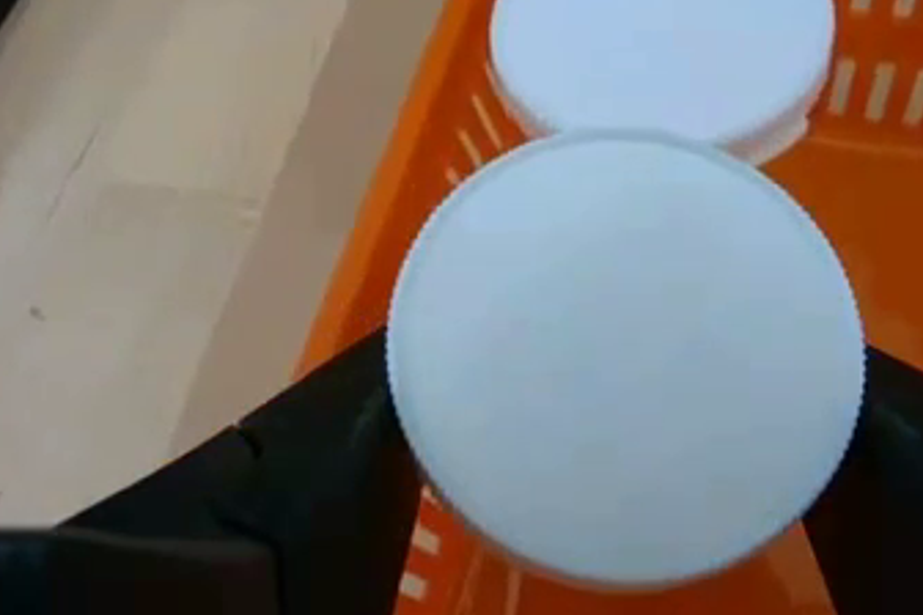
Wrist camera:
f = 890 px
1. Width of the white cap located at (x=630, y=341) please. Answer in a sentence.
The white cap located at (x=630, y=341) is approximately 4.4 cm in width.
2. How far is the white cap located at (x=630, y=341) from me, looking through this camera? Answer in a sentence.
In camera coordinates, the white cap located at (x=630, y=341) has a depth of 8.4 cm.
